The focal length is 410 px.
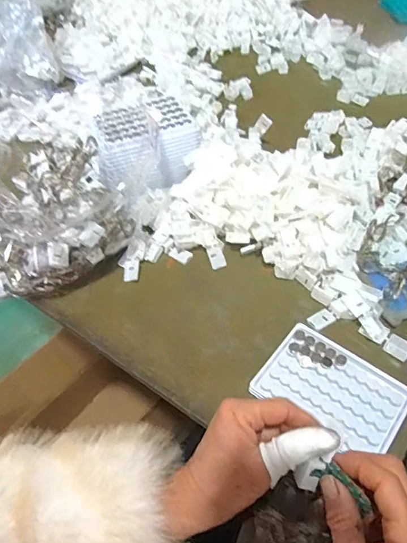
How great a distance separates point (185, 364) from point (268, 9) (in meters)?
0.852

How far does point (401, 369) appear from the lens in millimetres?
421

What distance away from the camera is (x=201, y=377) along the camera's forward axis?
0.423 metres

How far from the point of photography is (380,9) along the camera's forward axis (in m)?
1.032

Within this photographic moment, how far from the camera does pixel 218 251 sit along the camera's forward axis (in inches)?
20.33

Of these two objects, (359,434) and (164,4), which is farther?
(164,4)

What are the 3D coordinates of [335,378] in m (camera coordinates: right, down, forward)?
(0.130, 0.106, 0.400)

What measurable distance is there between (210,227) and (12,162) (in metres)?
0.245

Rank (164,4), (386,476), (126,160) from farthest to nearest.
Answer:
(164,4) > (126,160) > (386,476)

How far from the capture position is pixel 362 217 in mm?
520

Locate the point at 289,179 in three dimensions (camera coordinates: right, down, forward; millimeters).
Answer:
(108, -115, 528)

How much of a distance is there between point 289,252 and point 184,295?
0.134m

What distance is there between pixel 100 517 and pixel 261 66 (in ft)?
2.734

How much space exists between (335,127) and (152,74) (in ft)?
1.234

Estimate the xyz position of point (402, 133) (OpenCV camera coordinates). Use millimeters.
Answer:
(289, -198, 614)

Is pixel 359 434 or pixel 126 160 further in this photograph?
pixel 126 160

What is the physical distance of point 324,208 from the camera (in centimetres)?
50.8

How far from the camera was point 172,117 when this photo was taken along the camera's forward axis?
21.95 inches

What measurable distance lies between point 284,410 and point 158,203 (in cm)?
32.4

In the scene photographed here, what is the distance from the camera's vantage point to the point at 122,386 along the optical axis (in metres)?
1.128

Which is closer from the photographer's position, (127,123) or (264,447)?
(264,447)

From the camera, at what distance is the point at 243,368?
425 mm

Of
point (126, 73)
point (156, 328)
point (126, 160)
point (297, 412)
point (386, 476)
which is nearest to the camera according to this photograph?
point (386, 476)
